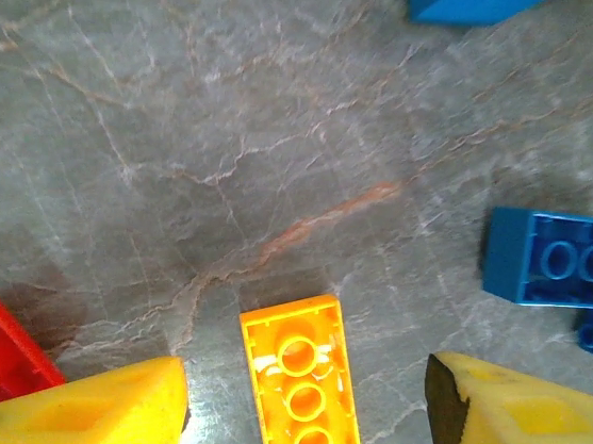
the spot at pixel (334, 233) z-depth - 15cm
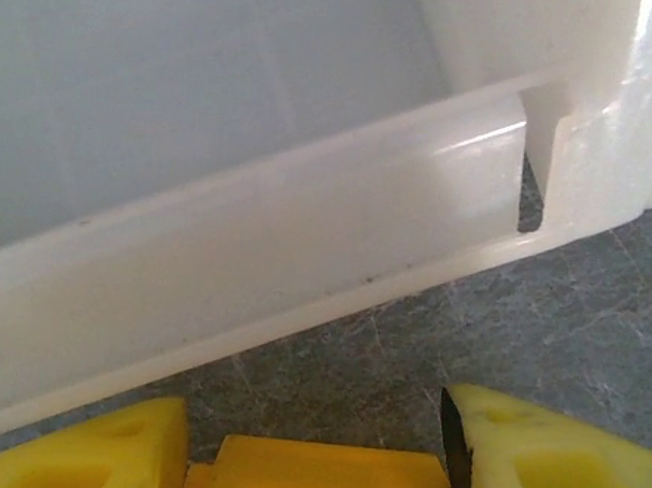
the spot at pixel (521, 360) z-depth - 11cm
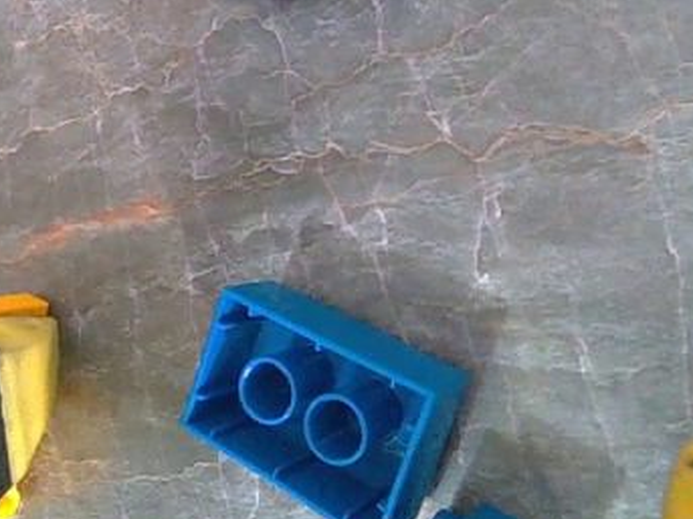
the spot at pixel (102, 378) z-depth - 21cm
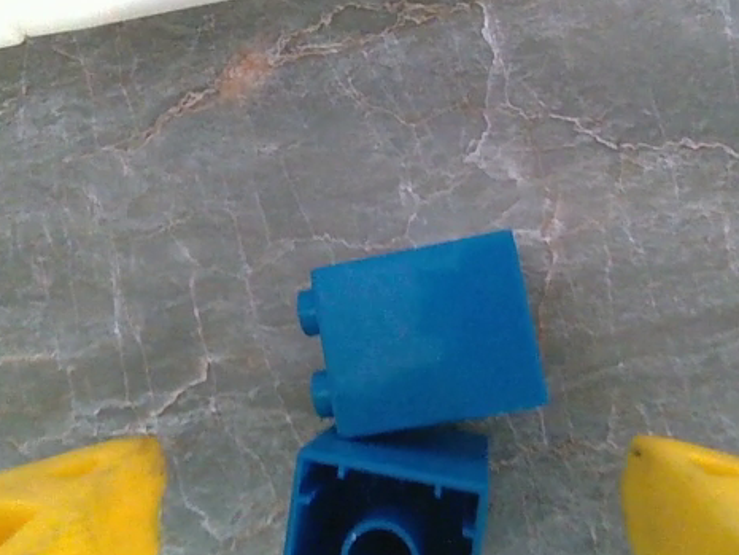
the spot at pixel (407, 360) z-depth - 11cm
